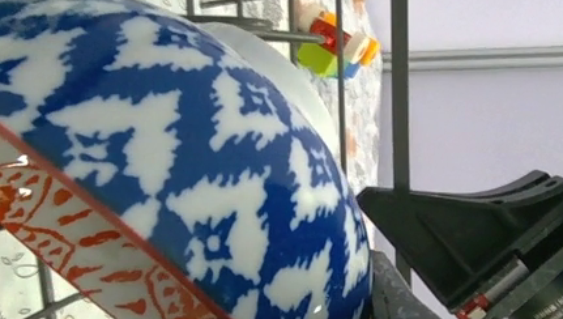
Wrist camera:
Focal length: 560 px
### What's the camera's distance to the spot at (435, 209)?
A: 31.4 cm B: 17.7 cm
A

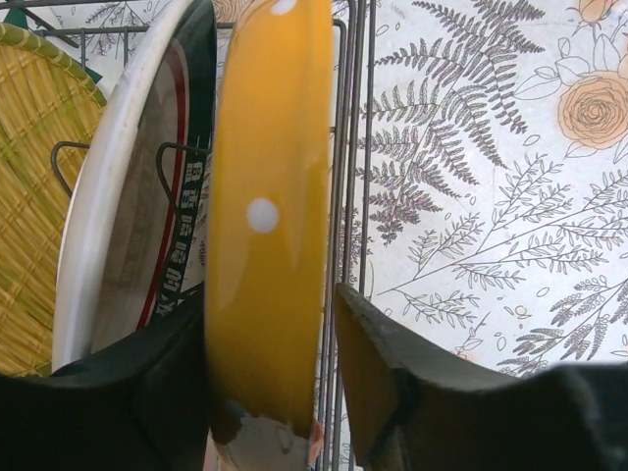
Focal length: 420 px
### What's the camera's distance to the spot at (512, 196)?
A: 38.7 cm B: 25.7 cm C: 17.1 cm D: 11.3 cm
B

